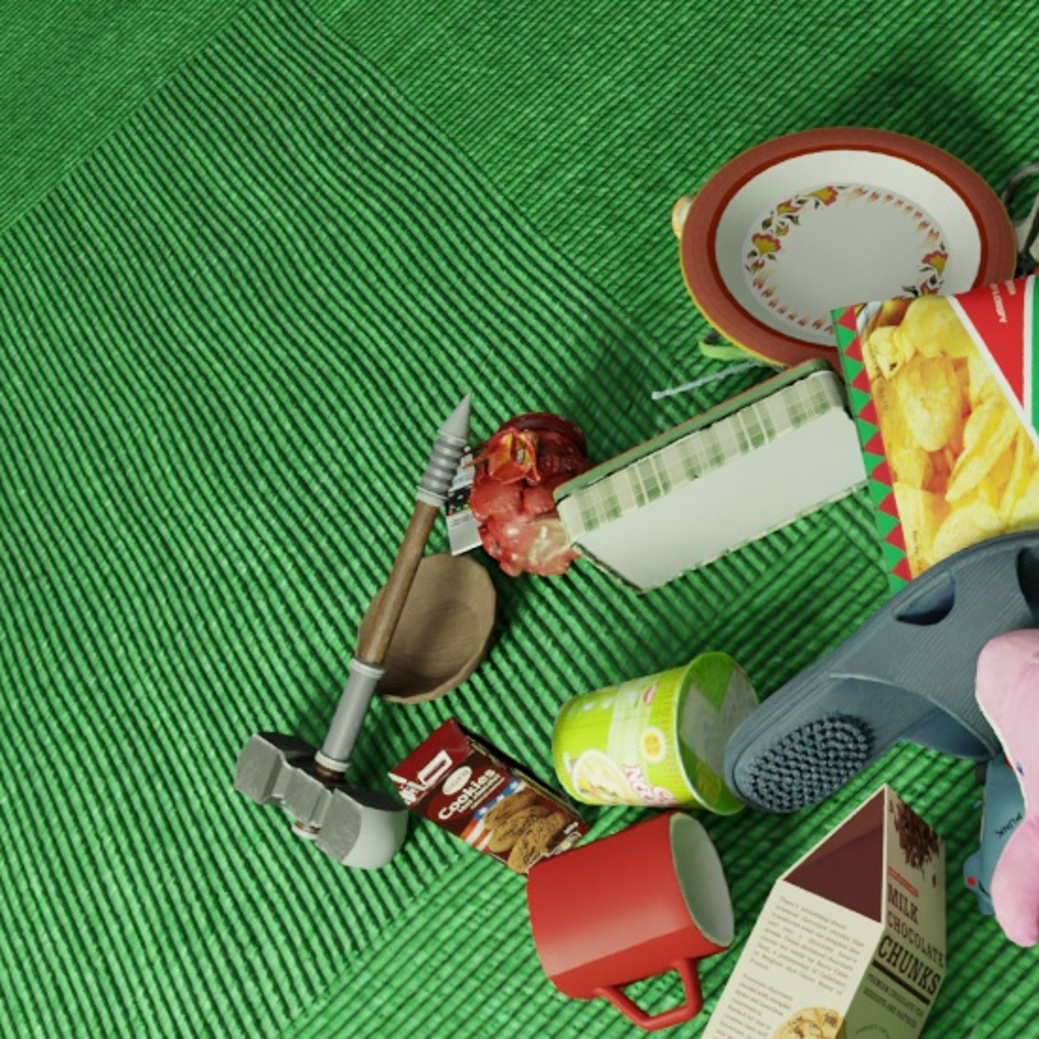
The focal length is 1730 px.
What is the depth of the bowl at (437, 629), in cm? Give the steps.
Endpoints: (469, 556), (415, 703)
Actual span ~ 11.2 cm
Apparent span = sqrt((469 - 415)**2 + (703 - 556)**2) = 157 px
Depth = focal length * actual span / apparent span = 1730 * 11.2 / 157 = 123.4 cm
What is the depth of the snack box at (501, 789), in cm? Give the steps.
Endpoints: (414, 749), (561, 851)
Actual span ~ 11.1 cm
Apparent span = sqrt((561 - 414)**2 + (851 - 749)**2) = 179 px
Depth = focal length * actual span / apparent span = 1730 * 11.1 / 179 = 107.3 cm
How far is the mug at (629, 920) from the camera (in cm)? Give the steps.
Endpoints: (655, 815), (654, 1031)
Actual span ~ 12.7 cm
Apparent span = sqrt((655 - 654)**2 + (1031 - 815)**2) = 216 px
Depth = focal length * actual span / apparent span = 1730 * 12.7 / 216 = 101.7 cm
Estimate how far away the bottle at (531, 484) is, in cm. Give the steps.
Endpoints: (529, 413), (529, 573)
Actual span ~ 11.2 cm
Apparent span = 573 - 413 = 160 px
Depth = focal length * actual span / apparent span = 1730 * 11.2 / 160 = 121.1 cm
